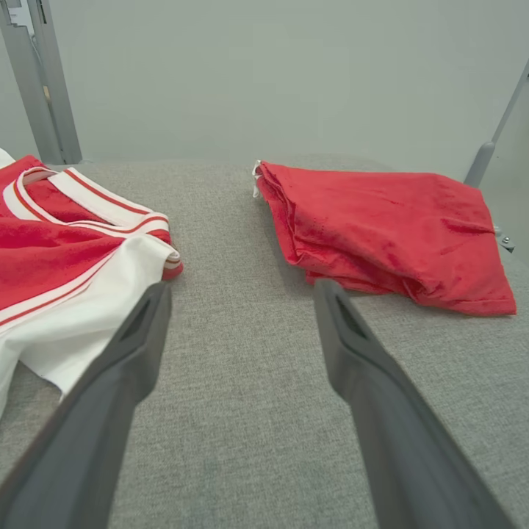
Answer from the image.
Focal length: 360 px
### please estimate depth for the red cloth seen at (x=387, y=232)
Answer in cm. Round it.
23 cm.

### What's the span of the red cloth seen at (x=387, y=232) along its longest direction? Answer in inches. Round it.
6 in.

